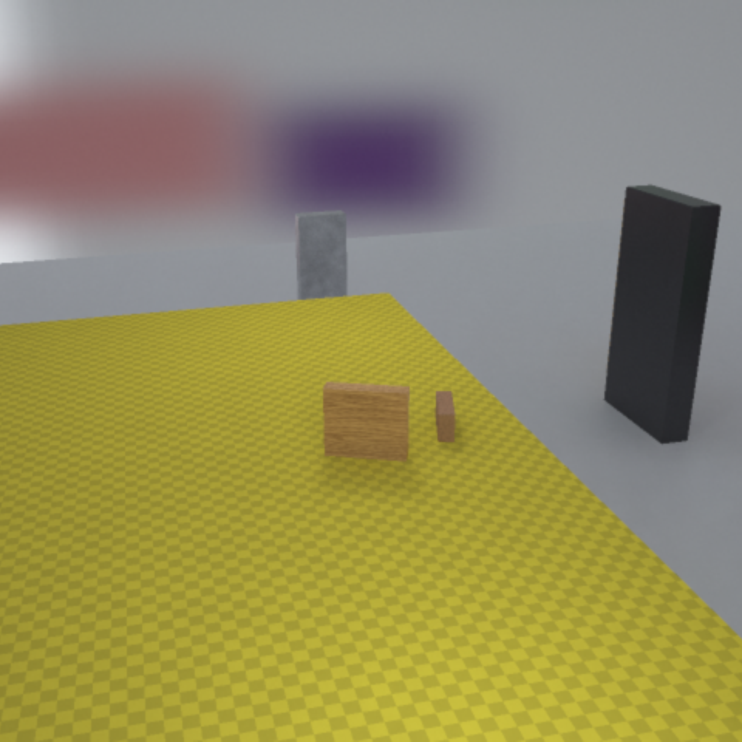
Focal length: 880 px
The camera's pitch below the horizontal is 22°.
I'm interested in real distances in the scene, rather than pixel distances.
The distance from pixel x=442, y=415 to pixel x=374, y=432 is 107 millimeters.
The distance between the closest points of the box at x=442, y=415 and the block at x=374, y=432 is 55 millimeters.
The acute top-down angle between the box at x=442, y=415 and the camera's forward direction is 1°.
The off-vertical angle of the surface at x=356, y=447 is 0°.
